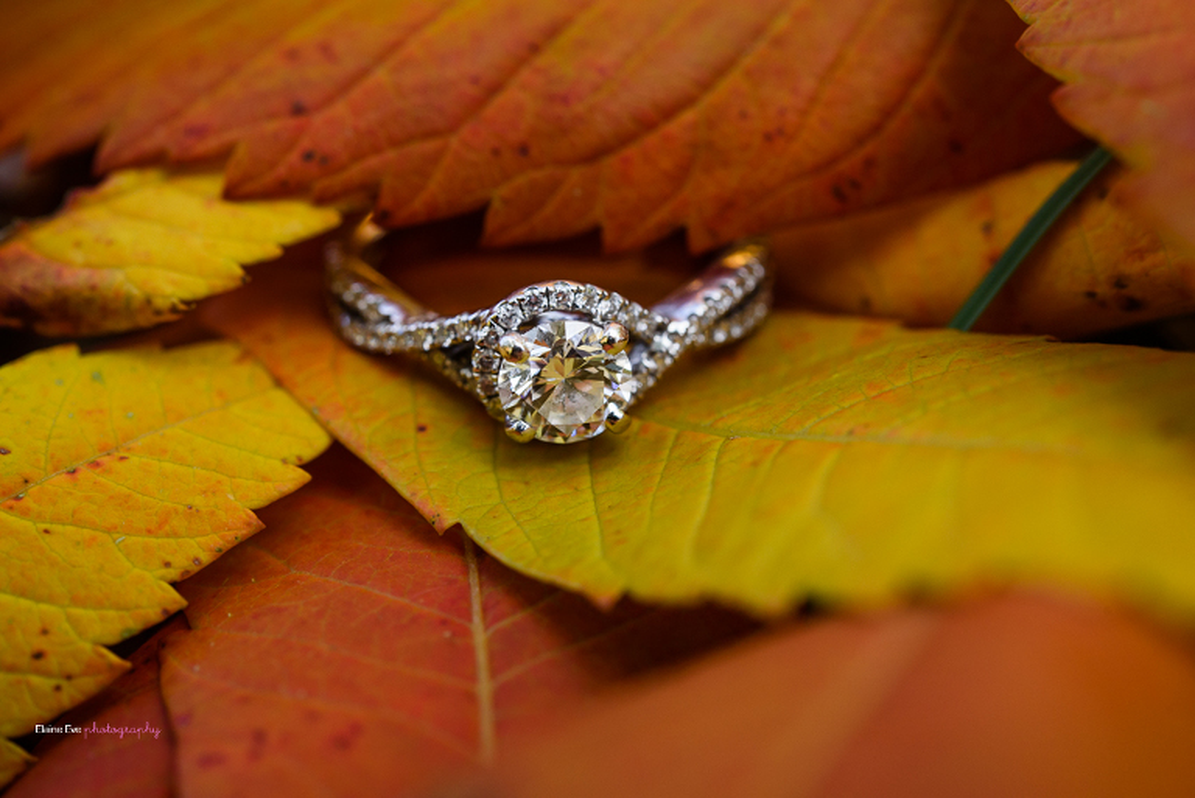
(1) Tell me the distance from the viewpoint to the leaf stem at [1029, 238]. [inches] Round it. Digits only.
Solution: 2
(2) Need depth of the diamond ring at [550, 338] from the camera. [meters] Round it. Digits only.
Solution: 0.05
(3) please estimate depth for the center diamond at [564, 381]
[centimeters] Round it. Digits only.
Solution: 5
